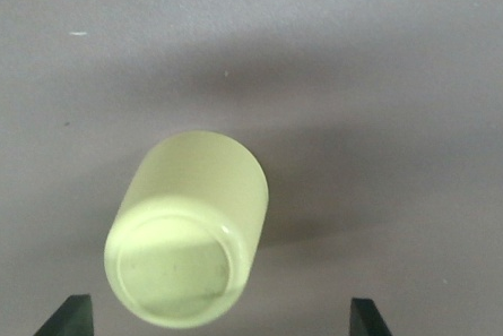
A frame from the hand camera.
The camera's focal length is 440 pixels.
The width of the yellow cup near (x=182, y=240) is 5.7 centimeters.
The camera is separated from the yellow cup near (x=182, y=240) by 16.3 centimeters.
